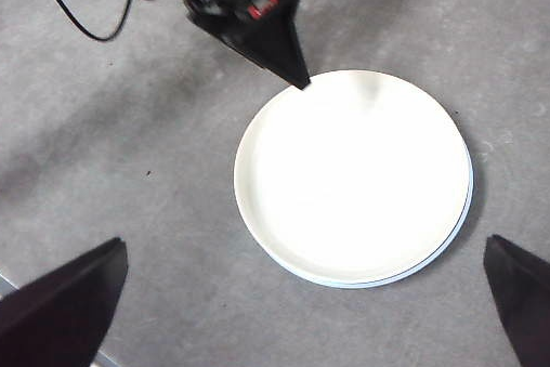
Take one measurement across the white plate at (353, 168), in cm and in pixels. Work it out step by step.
True size ≈ 19.9 cm
Edge pixels: (250, 230), (455, 128)
Apparent size = √((455 - 250)² + (230 - 128)²) = 229 px
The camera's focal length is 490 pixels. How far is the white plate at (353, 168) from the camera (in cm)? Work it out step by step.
Distance from the camera = focal length × true size / apparent size = 490 × 19.9 / 229 = 42.6 cm
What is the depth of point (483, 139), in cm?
44.8
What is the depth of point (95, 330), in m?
0.108
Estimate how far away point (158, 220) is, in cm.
46.6
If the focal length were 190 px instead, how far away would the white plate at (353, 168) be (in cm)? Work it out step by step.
Distance from the camera = focal length × true size / apparent size = 190 × 19.9 / 229 = 16.5 cm
